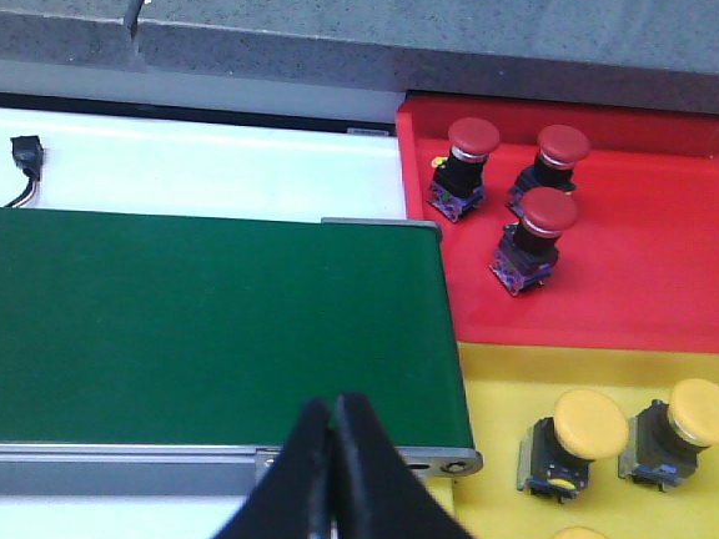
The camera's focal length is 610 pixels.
fingertips to the red tray at (643,272) under 23 centimeters? No
How much farther forward along the approach axis is the yellow button at (591,427) than the fingertips? Roughly is fine. About 17 centimeters
gripper to the yellow tray at (674,534): go left or go right? Right
Relative to my fingertips, how far to the side is the yellow button at (591,427)? Roughly is fine. 13 centimeters right
